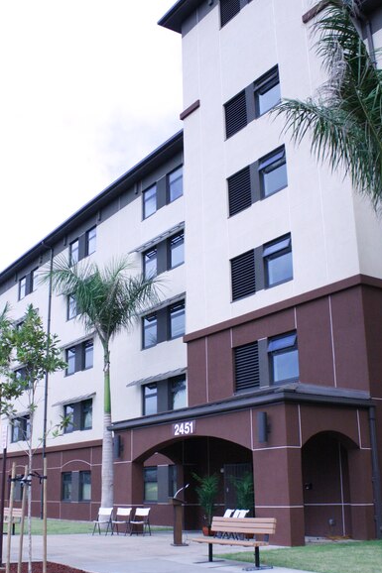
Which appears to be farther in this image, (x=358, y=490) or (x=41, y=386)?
(x=41, y=386)

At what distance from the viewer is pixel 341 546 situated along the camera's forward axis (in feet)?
55.0

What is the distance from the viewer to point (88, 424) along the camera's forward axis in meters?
36.7

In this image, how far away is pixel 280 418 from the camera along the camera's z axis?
1775cm

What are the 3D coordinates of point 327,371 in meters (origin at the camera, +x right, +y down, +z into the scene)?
(3.76, 2.34, 20.61)

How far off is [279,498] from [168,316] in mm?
14133

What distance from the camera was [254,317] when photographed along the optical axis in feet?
77.8

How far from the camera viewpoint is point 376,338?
66.0ft

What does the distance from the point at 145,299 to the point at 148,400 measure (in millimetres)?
4701

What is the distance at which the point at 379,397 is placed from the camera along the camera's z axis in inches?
775

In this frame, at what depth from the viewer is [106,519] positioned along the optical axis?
25.0m

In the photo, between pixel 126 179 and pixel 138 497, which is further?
pixel 126 179

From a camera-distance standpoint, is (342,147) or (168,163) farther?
(168,163)

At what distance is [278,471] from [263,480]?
0.60 meters

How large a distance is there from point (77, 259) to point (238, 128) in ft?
54.5

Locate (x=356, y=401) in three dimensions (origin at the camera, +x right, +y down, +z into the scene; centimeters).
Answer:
(417, 292, 1890)

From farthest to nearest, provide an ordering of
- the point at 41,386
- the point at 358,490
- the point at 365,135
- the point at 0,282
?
the point at 0,282
the point at 41,386
the point at 358,490
the point at 365,135

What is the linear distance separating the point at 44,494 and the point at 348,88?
32.9ft

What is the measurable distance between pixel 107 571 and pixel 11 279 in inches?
1536

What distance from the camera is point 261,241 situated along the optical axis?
2412cm

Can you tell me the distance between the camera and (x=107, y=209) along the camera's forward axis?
3762 cm

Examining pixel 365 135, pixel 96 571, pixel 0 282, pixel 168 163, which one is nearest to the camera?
pixel 96 571

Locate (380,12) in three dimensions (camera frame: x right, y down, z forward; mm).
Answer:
(5716, -8288, 22809)
